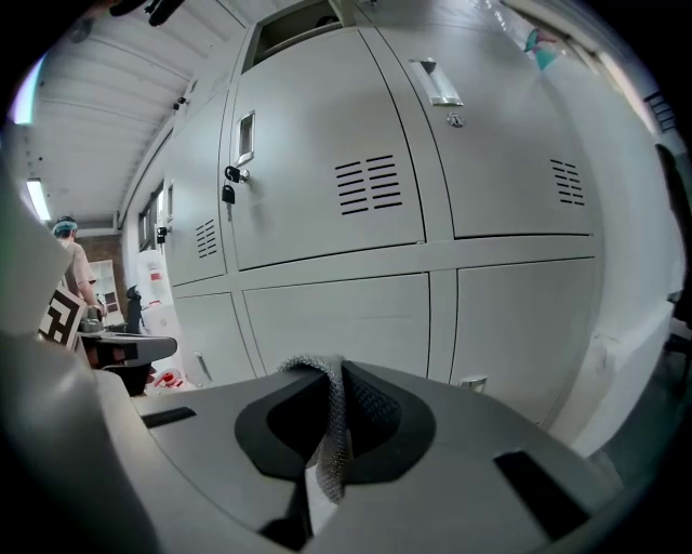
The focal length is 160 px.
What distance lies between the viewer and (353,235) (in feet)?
0.587

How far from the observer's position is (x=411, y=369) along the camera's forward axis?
0.189m

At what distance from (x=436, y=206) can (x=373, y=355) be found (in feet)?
0.627

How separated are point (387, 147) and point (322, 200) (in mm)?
98

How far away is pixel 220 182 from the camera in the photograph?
0.702 feet

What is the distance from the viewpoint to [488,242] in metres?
0.143

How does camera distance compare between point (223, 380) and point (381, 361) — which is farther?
point (223, 380)

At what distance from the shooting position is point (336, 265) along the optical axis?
18.9cm

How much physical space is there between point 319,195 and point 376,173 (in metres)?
0.071

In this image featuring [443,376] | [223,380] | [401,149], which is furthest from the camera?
[223,380]

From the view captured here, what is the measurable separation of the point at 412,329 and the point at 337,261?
119mm

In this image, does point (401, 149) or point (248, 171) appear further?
point (248, 171)

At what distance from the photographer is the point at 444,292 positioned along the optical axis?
164 millimetres

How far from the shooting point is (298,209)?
18.9cm

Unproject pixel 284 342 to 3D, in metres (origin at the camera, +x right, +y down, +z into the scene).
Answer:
(-0.089, 0.091, 0.230)

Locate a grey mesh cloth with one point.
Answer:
(337, 429)

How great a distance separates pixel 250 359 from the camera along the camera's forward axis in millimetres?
261

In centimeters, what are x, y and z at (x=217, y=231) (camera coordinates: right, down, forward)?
(-21.4, -8.7, 23.0)
